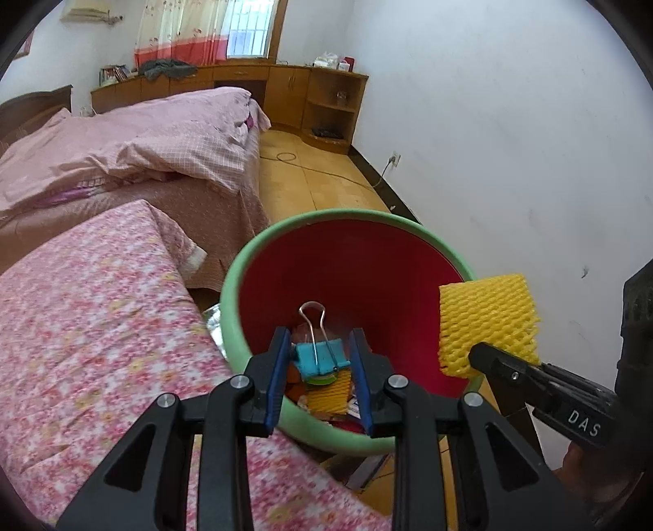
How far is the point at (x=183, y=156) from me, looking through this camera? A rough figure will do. 48 cm
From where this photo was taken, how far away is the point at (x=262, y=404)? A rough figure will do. 7 cm
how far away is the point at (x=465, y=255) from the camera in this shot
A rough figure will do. 97 cm
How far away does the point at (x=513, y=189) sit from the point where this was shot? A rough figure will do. 69 cm
